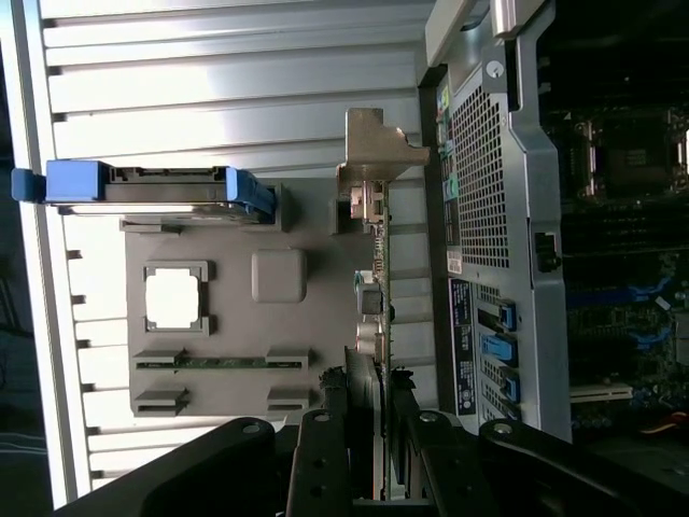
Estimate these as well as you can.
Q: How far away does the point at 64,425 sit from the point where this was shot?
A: 38.0 cm.
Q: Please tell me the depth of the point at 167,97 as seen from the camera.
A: About 36.8 cm from the camera.
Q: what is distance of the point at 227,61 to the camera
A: Somewhere near 36.6 cm.
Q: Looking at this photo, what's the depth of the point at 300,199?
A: 36.8 cm or so.
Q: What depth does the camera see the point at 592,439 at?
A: The point at 592,439 sits about 35.9 cm away.
